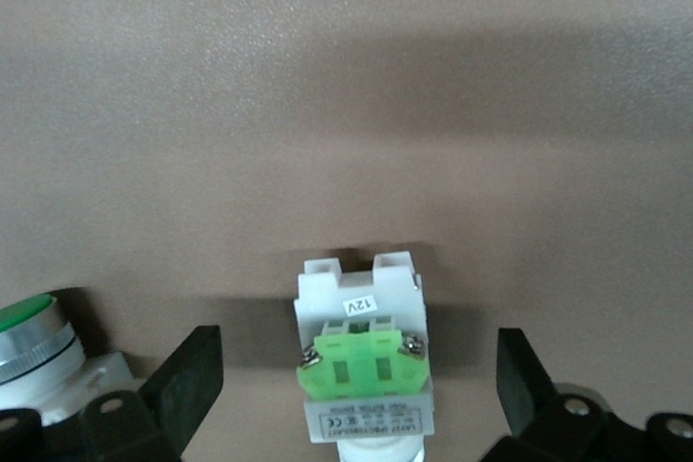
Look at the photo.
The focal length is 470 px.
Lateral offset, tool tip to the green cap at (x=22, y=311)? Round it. 0.10m to the left
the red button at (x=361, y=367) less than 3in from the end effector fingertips yep
